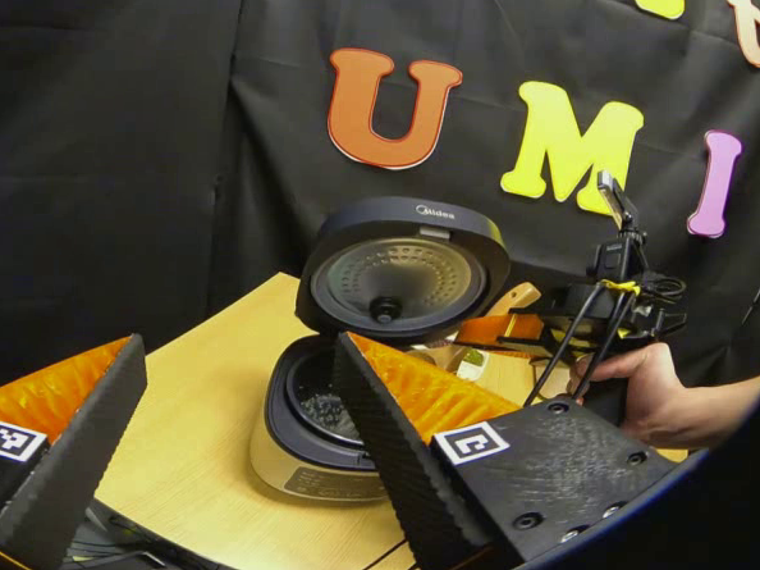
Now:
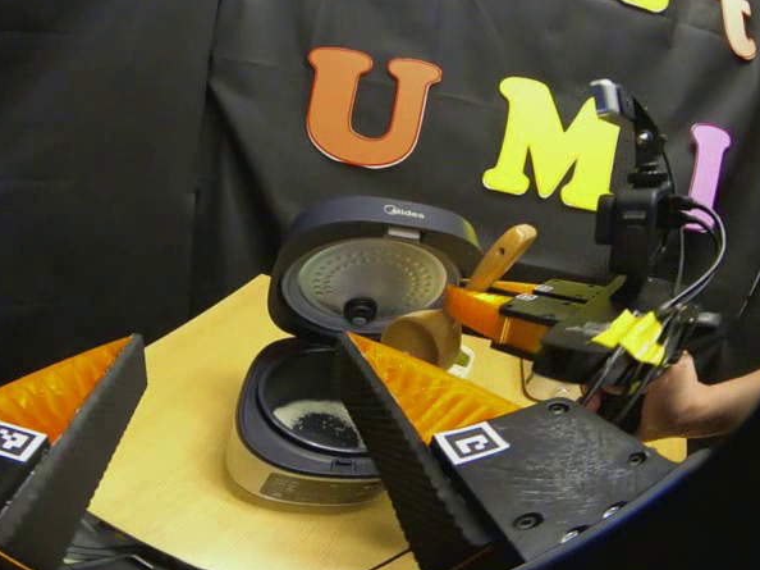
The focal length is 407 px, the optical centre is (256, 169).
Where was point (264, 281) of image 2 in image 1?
[286, 279]
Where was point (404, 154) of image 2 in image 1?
[424, 155]
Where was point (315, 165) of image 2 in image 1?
[335, 166]
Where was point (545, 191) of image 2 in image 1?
[562, 195]
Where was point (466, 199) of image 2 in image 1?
[483, 201]
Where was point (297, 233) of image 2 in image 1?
[330, 232]
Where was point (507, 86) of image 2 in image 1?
[526, 90]
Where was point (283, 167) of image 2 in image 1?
[303, 166]
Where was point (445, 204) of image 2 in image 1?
[470, 205]
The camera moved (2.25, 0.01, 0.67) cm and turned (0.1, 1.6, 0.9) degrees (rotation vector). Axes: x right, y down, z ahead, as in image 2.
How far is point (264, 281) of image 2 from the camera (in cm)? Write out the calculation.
In image 1: (286, 279)
Lens distortion: too large to triangulate
Depth by eye ≈ 90.1 cm
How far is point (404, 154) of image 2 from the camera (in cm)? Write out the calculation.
In image 1: (424, 155)
Lens distortion: too large to triangulate
Depth by eye ≈ 89.5 cm
